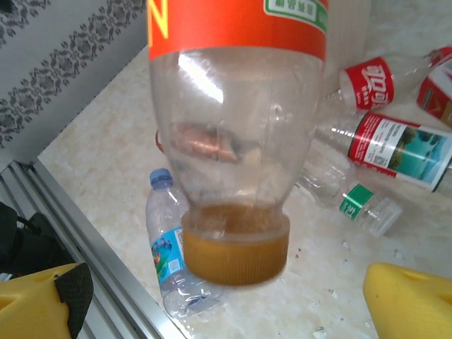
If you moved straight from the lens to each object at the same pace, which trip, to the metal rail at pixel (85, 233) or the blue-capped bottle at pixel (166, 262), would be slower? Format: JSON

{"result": "the metal rail"}

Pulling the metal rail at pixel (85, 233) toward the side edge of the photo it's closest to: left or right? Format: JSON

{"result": "left"}

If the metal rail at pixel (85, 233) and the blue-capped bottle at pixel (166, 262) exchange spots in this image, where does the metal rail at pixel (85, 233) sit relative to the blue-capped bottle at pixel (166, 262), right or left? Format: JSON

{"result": "right"}

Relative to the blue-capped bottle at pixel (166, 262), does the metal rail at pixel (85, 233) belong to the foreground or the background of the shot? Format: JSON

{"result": "the background"}

